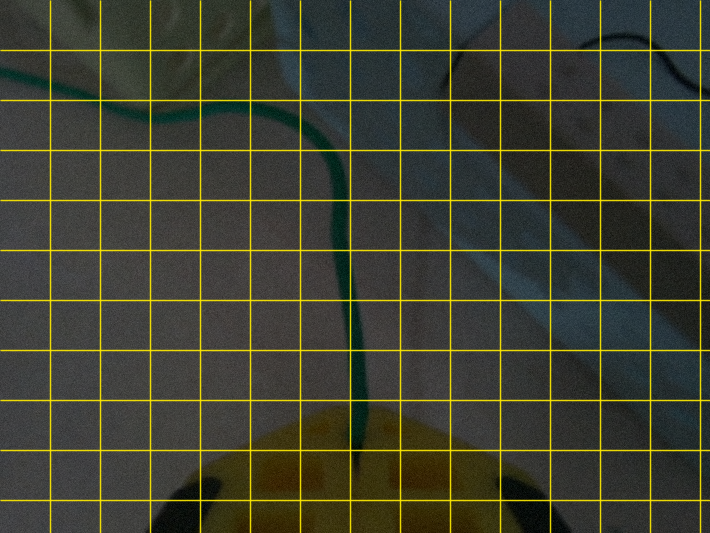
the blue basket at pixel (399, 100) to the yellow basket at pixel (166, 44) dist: 6.3 centimetres
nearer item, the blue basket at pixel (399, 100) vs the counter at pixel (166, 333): the blue basket
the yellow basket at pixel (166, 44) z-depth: 10.8 centimetres
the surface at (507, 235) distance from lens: 10.0 centimetres
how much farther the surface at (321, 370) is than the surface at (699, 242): 7.5 centimetres
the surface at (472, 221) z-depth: 10.9 centimetres
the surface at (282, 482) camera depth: 7.2 centimetres
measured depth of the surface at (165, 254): 12.8 centimetres
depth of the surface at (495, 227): 10.1 centimetres
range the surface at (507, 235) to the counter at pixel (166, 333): 9.5 centimetres
